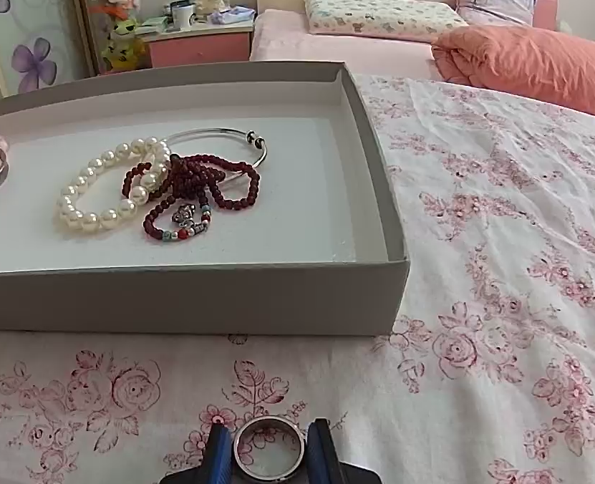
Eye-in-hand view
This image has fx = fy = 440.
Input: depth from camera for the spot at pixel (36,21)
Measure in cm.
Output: Depth: 146.9 cm.
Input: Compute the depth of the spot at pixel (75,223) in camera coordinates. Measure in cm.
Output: The spot at pixel (75,223) sits about 19.4 cm away.
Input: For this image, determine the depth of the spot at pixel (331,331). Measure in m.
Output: About 0.146 m.
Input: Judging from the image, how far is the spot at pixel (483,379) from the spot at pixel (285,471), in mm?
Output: It's about 75 mm.
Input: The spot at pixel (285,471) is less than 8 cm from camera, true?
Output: no
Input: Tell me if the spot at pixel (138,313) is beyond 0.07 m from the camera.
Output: yes
